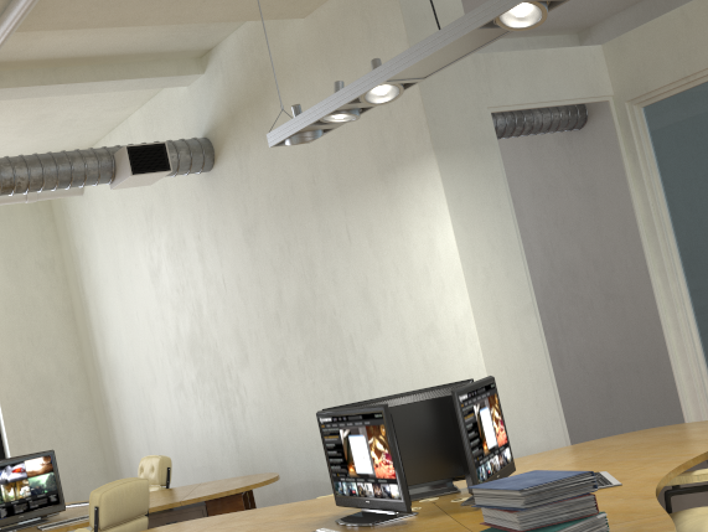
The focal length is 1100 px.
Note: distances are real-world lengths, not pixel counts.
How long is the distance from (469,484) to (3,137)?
725 centimetres

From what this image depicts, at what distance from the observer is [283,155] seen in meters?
9.07

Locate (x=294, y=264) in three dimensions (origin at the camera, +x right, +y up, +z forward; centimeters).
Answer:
(-50, 1, 915)

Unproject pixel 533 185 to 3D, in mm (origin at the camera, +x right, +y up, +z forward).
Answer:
(2023, 921, 13459)

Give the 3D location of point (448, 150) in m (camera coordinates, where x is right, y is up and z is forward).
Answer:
(0.61, 0.77, 7.71)

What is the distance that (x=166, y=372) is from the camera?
1132 centimetres

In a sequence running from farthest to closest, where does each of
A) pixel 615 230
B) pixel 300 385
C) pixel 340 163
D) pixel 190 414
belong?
1. pixel 615 230
2. pixel 190 414
3. pixel 300 385
4. pixel 340 163

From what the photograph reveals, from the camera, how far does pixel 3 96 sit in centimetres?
896

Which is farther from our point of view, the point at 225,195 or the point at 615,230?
the point at 615,230

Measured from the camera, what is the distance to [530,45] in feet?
40.2

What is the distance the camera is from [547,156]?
43.4 ft

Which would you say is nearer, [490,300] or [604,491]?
[604,491]

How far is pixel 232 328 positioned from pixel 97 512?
3107mm

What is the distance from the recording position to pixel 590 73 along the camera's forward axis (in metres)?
8.62

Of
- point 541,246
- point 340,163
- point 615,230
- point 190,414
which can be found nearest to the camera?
point 340,163

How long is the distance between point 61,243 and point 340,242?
575 centimetres

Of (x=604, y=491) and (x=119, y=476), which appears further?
(x=119, y=476)

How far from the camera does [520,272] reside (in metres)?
7.86

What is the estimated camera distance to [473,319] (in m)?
7.55

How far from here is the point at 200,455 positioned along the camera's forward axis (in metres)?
11.0

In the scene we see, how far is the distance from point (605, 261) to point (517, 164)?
5.37 ft

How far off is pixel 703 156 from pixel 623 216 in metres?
4.26

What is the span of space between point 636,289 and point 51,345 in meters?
6.63
